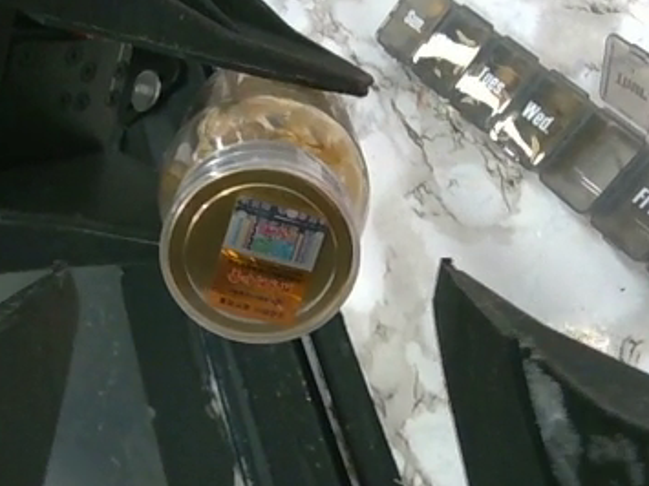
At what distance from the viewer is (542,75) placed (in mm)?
306

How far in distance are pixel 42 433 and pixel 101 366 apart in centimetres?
39.6

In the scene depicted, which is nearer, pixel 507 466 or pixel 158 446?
pixel 507 466

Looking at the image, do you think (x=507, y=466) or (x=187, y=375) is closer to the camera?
(x=507, y=466)

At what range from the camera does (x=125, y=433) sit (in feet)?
1.57

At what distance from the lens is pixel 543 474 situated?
3.57 inches

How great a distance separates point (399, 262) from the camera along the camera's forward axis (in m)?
0.37

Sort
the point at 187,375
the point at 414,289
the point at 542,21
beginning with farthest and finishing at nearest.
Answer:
the point at 187,375 > the point at 414,289 > the point at 542,21

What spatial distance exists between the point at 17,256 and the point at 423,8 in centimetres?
23.9

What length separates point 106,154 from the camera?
0.23 metres

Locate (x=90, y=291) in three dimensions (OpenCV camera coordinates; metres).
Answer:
(-0.171, 0.035, 0.519)

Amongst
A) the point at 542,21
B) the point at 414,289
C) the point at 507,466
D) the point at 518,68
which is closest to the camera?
the point at 507,466

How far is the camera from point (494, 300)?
0.12 m

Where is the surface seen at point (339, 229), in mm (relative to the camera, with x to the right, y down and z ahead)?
(3, -3, 139)

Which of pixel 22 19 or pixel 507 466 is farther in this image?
pixel 22 19

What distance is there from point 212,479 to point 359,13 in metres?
0.28

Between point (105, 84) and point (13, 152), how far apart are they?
0.120 ft

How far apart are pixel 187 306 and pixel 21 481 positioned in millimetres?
46

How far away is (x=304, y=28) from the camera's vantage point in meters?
0.42

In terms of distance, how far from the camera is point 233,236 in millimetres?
139

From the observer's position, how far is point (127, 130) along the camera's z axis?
0.51 meters

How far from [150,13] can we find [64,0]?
19 millimetres

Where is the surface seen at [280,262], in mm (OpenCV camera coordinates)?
(-9, 4, 141)
